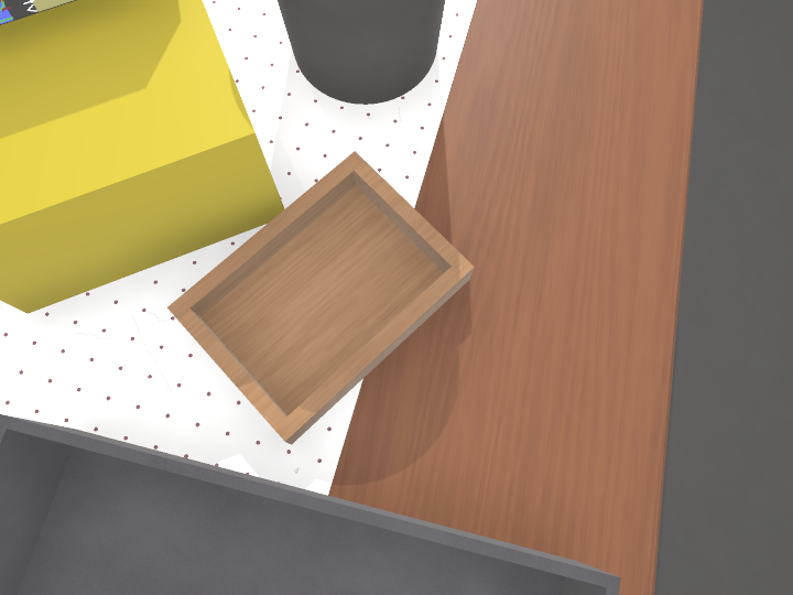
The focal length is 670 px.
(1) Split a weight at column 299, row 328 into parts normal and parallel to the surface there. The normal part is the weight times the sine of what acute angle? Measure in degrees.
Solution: 90°
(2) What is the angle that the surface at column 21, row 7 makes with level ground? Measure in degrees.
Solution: 64°
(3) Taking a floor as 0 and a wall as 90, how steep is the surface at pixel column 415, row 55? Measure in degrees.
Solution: 87°
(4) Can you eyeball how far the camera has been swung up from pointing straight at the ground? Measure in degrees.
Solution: 16°
